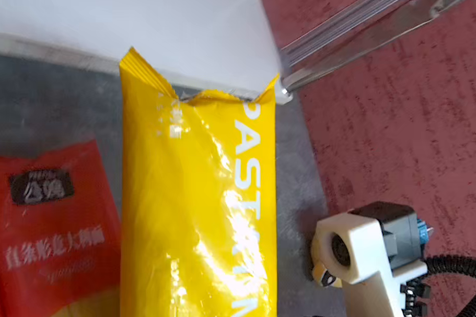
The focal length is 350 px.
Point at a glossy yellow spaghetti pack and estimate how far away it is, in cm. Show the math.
Position in the image: (200, 144)
Edges: (123, 232), (275, 232)
Apparent span = 275 - 123 = 152 px
Real span ≈ 7.4 cm
Depth = focal length · real span / apparent span = 350 · 7.4 / 152 = 17.0 cm
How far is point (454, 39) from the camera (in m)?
0.678
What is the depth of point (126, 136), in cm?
16.0
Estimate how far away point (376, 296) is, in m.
0.193
